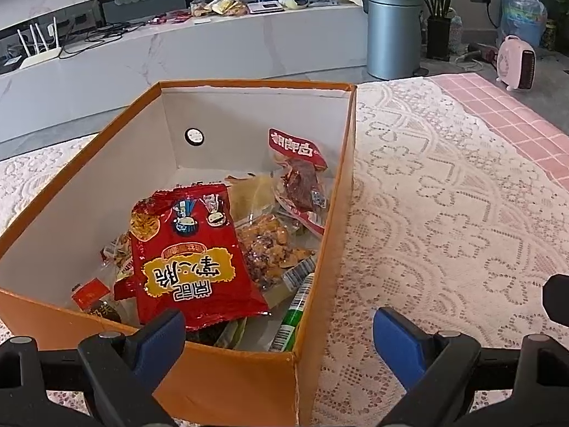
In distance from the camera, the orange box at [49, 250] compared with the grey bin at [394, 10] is closer.
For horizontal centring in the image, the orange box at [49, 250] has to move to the right.
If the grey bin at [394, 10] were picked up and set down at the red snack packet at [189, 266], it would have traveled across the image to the left.
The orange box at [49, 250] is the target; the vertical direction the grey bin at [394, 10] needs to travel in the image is down.
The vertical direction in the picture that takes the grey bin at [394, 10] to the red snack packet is down.
